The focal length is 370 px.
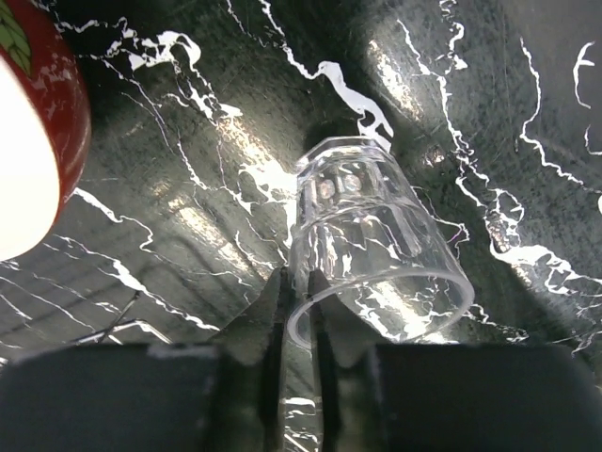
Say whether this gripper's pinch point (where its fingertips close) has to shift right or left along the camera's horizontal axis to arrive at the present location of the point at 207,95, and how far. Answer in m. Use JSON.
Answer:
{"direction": "left", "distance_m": 0.041}

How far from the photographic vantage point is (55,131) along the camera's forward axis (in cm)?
11.0

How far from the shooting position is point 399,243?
117 millimetres

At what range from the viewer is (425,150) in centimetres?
17.1

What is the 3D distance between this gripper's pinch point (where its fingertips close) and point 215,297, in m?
0.111

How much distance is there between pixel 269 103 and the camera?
0.161 m

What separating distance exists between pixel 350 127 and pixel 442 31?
0.051 meters

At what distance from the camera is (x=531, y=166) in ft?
0.570

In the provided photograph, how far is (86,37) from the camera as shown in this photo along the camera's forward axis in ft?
0.485

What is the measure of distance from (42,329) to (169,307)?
0.110 meters

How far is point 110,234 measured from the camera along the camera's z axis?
0.212 meters

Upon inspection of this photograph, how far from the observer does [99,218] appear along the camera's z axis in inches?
8.10

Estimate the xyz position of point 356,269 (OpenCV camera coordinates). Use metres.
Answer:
(0.016, 0.012, 0.114)

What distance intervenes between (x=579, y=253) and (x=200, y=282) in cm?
22.4

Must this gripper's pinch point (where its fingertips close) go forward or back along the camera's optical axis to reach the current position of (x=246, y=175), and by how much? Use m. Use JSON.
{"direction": "forward", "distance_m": 0.035}

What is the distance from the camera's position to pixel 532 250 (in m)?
0.206

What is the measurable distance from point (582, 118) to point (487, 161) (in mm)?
41

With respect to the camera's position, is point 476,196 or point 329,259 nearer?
point 329,259

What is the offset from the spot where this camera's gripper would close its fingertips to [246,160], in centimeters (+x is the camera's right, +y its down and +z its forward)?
(-2.6, -5.3, 3.0)

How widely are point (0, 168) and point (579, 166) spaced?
0.237m

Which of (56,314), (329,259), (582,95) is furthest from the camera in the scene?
(56,314)

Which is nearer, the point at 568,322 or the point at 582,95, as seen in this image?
the point at 582,95

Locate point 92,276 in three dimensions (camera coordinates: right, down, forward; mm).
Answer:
(-137, 30, 236)

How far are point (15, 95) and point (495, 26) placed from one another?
0.530 feet

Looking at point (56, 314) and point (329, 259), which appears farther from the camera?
point (56, 314)

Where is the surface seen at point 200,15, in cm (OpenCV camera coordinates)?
(-4.0, -8.3, 14.1)

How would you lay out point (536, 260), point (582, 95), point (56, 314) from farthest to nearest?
point (56, 314) > point (536, 260) > point (582, 95)
